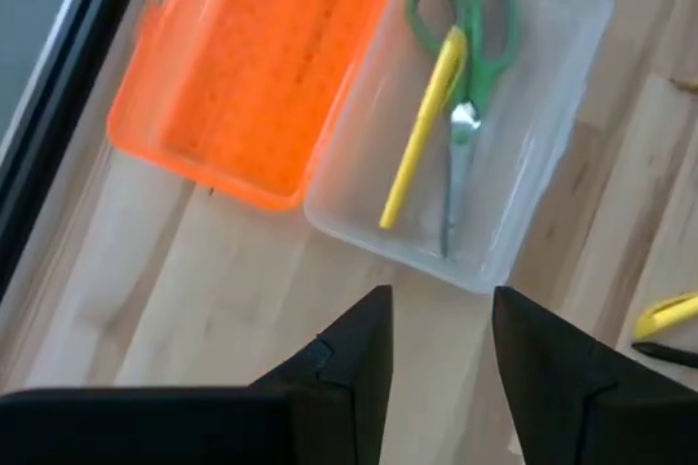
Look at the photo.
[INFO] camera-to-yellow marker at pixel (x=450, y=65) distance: 27.0 centimeters.
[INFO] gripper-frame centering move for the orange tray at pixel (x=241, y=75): Left: 13.0 centimeters, then up: 6.2 centimeters.
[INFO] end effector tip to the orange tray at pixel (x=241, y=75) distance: 26.0 centimeters.
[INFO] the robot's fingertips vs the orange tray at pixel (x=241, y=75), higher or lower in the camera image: Lower.
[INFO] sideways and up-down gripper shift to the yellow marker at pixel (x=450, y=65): Right: 1.5 centimeters, then up: 6.7 centimeters.
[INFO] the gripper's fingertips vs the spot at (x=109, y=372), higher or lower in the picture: Higher.
